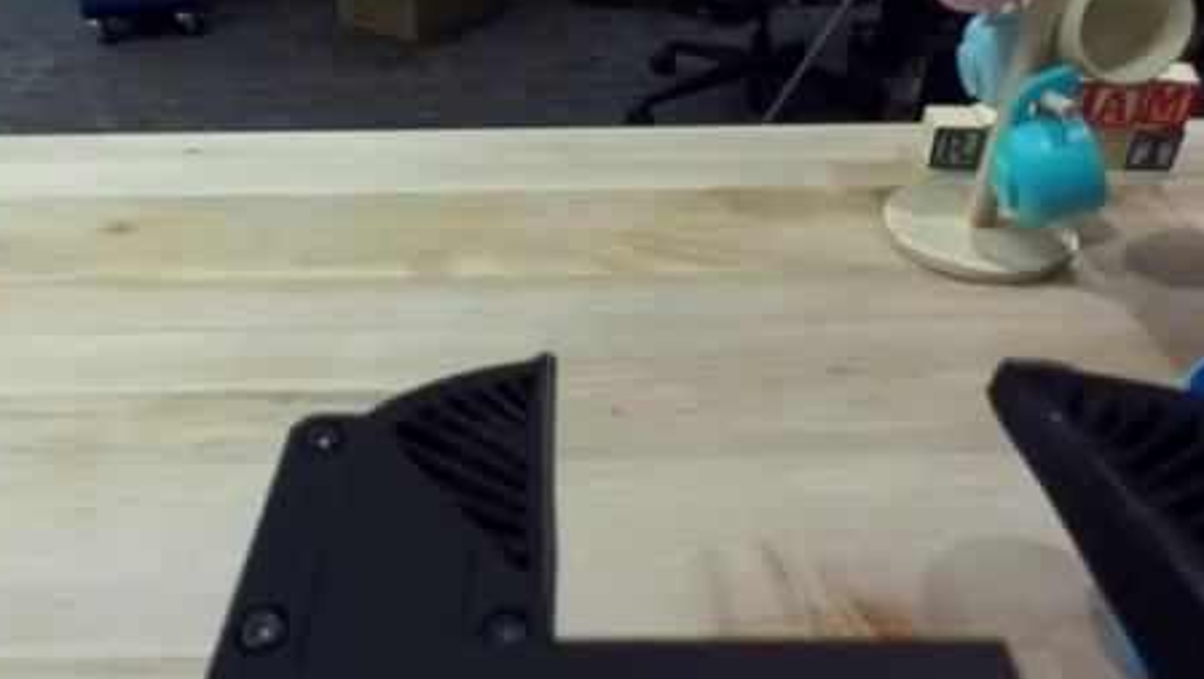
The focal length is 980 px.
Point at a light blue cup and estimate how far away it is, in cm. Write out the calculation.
Pixel: (1047, 162)
Endpoints: (1021, 87), (1060, 218)
Size in pixels = √((1060 − 1021)² + (218 − 87)²) = 137 px
True size ≈ 6.7 cm
Distance from the camera = focal length × true size / size in pixels = 980 × 6.7 / 137 = 47.9 cm
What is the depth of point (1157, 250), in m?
0.500
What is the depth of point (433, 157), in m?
0.585
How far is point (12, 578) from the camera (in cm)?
35.1
